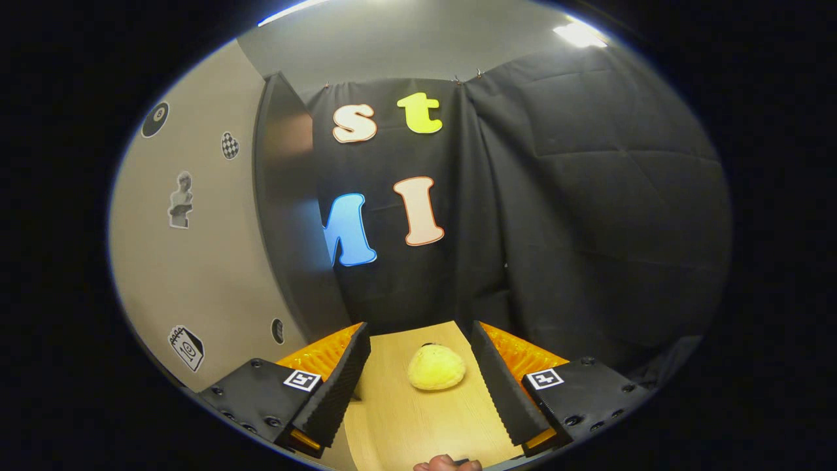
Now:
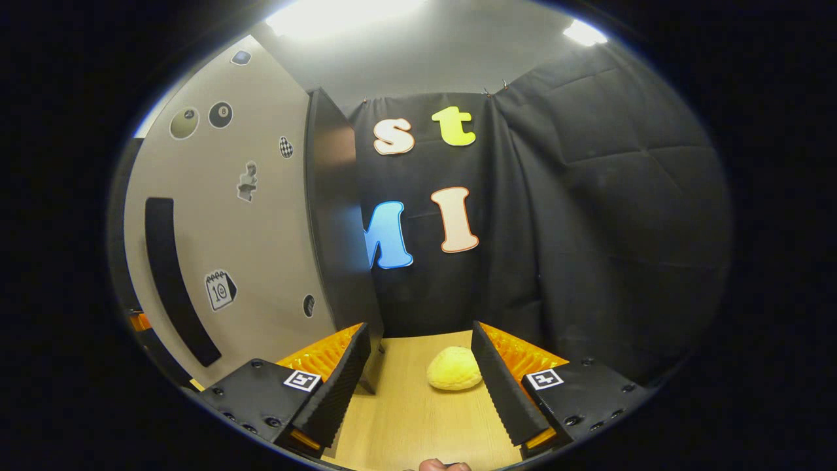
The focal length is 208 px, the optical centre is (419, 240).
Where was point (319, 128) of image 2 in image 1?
[272, 118]
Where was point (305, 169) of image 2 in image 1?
[254, 167]
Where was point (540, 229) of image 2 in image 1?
[507, 221]
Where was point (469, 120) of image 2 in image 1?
[436, 107]
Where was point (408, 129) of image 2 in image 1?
[370, 116]
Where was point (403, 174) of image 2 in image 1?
[364, 164]
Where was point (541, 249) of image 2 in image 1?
[509, 241]
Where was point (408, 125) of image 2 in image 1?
[371, 111]
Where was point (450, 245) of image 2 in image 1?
[414, 238]
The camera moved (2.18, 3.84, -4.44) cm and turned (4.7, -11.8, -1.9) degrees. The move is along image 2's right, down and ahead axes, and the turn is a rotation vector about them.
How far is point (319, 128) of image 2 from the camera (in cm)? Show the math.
Same point in image 1: (272, 118)
Lens distortion: too large to triangulate
Depth by eye ~ 35.8 cm
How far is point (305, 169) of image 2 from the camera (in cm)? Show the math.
Same point in image 1: (254, 167)
Lens distortion: too large to triangulate
Depth by eye ~ 33.9 cm
